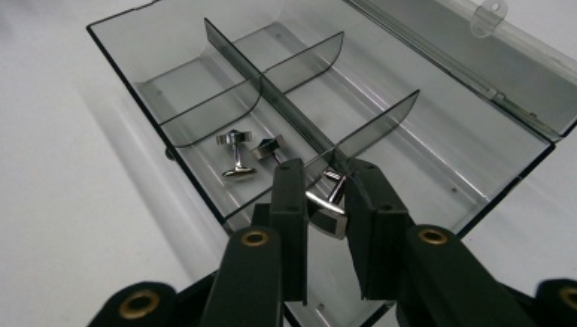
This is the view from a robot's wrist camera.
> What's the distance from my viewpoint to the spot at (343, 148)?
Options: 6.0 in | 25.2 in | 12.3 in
6.0 in
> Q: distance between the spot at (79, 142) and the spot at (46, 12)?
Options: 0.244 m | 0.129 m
0.129 m
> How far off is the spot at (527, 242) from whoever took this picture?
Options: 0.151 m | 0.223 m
0.151 m
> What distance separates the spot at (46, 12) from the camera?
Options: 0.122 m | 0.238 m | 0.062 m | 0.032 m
0.238 m
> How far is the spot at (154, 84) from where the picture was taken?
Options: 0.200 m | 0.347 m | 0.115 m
0.200 m
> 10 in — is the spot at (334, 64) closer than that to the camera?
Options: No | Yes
Yes
